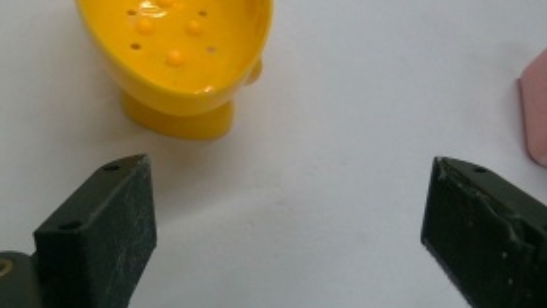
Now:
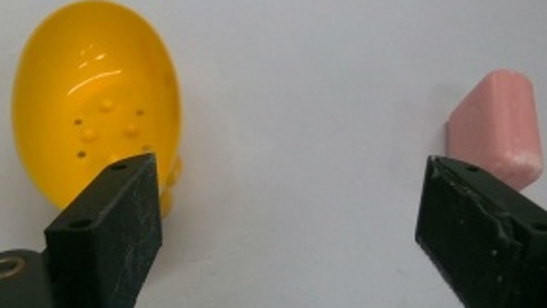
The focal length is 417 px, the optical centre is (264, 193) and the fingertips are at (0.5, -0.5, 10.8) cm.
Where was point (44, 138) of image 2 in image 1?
[98, 16]
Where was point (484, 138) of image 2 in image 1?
out of view
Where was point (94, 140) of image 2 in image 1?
[151, 33]
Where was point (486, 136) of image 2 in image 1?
out of view
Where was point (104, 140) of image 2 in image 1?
[162, 35]
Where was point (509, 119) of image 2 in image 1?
out of view
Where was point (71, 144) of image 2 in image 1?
[126, 33]
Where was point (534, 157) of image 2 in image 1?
out of view
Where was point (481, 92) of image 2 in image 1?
out of view
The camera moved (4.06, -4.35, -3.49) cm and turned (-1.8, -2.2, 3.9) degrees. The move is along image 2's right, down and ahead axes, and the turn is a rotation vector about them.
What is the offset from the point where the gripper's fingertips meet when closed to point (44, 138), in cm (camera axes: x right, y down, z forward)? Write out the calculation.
Same point in image 1: (98, 16)
Lens distortion: small
With the camera's turn undone = (98, 16) rotated by (1.8, 2.2, -3.9) degrees = (102, 14)
Parallax in y = 14 - 138 = -124 px
Pixels from centre = 14 - 193 = -179 px
Depth = (focal length * move down - pixels from centre * move ahead) / parallax = (417 * (-4.35) - (-179) * (-3.49)) / (-124) = (-1813.95 - 624.71) / (-124) = -2438.66 / (-124) = 19.7 cm
Right of the camera = (x - centre x) * depth / focal length = (44 - 264) * 19.7 / 417 = -10.4 cm
Down from the camera = (y - centre y) * depth / focal length = (138 - 193) * 19.7 / 417 = -2.6 cm
From the fingertips = (right, down, depth) - fingertips = (-10.4, -2.6, 19.7) - (0.5, -0.5, 10.8) = (-10.9, -2.1, 8.9) cm
Would closing now pinch that exact spot? no
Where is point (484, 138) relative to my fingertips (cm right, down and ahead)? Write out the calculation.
Same point in image 1: out of view, so can't triangulate
Estimated depth: about 23.5 cm
Right of the camera = (x - centre x) * depth / focal length = (484 - 264) * 23.5 / 417 = 12.4 cm
Down from the camera = (y - centre y) * depth / focal length = (138 - 193) * 23.5 / 417 = -3.1 cm
From the fingertips = (right, down, depth) - fingertips = (12.4, -3.1, 23.5) - (0.5, -0.5, 10.8) = (11.9, -2.6, 12.7) cm
Would closing now pinch that exact spot? no
